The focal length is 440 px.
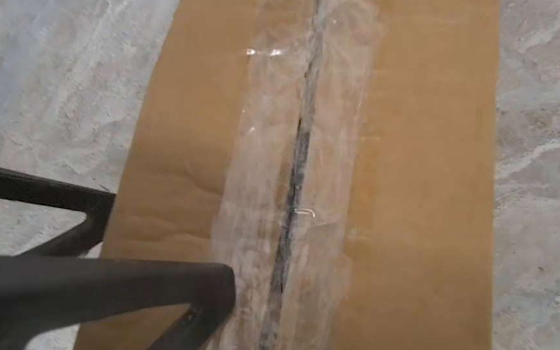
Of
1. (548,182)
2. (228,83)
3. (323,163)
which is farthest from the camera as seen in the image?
(548,182)

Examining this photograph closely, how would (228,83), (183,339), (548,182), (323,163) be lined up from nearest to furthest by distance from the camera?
(183,339) → (323,163) → (228,83) → (548,182)

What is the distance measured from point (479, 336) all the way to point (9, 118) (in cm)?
42.3

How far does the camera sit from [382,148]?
0.14 m

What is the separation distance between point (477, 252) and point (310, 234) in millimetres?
52

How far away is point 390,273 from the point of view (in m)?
0.13

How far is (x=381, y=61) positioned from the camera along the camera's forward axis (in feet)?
0.52

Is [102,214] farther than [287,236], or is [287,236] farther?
[102,214]

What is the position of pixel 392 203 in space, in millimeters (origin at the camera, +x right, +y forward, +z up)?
(36, 137, -9)

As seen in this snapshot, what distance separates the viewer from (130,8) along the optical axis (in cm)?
43.8

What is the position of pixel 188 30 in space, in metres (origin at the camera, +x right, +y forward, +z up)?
(-0.036, 0.186, 0.052)

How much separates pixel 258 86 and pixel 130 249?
6.9cm

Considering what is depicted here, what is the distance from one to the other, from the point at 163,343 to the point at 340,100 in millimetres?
91

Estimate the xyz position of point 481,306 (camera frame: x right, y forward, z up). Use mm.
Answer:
(60, 122, -37)

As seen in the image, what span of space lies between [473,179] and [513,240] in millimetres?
174

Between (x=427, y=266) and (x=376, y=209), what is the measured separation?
23mm

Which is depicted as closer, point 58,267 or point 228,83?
point 58,267

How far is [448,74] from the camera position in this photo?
15.6 centimetres

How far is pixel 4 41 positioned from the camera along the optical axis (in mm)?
451

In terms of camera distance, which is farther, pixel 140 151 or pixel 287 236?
pixel 140 151

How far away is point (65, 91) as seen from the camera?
1.346 ft

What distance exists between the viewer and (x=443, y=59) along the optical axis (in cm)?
15.9

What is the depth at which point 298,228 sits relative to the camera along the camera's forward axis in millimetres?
135
